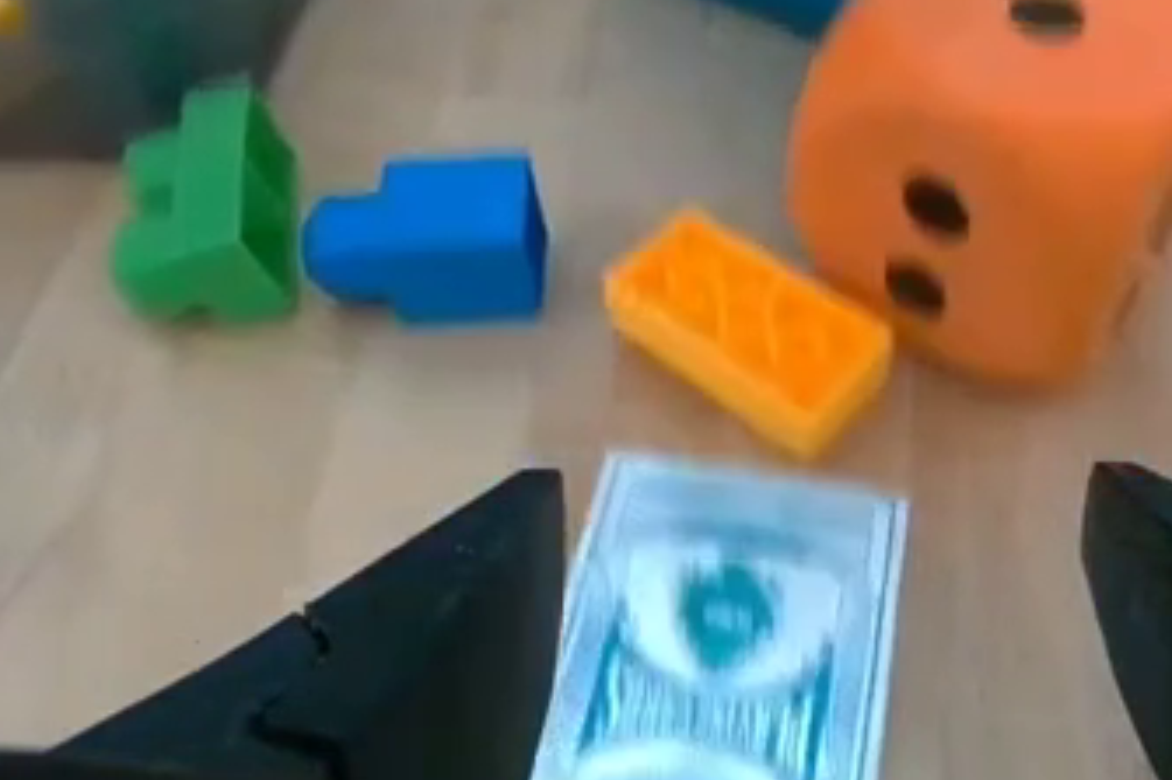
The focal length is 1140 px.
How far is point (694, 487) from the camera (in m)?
0.24
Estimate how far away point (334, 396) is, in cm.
28.3
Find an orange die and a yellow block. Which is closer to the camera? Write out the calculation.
Orange die: at (1033, 50), depth ~ 23.1 cm
Yellow block: at (746, 327), depth ~ 26.5 cm
Depths: 23.1 < 26.5
Closer: orange die
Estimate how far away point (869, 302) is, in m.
0.27
